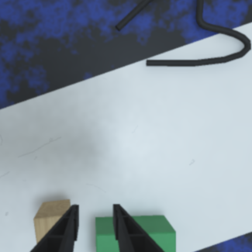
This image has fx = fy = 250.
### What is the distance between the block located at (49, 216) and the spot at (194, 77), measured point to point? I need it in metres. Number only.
0.196

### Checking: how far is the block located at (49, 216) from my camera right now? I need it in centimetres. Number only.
21.1

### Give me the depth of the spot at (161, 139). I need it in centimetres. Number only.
26.6

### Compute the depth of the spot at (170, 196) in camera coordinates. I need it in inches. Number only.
10.6

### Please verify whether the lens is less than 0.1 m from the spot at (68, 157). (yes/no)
no

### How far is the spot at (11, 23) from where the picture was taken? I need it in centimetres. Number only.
24.0

